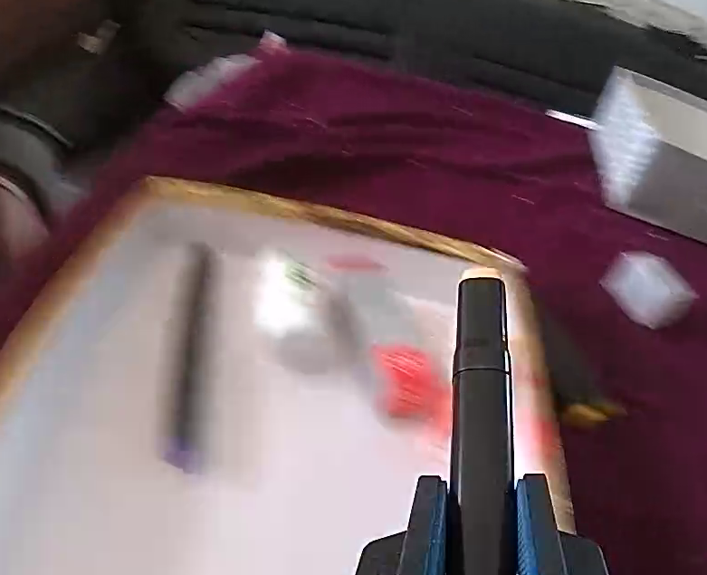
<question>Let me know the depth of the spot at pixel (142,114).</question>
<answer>Estimated at 133.5 centimeters.</answer>
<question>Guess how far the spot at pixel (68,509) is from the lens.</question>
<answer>That's 20.1 centimeters.</answer>
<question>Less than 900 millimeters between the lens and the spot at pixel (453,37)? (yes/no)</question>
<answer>No</answer>
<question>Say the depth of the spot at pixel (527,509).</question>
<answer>The depth is 9.7 centimeters.</answer>
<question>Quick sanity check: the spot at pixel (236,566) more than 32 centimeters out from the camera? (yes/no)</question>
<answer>No</answer>
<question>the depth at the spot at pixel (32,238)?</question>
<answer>That's 121.5 centimeters.</answer>
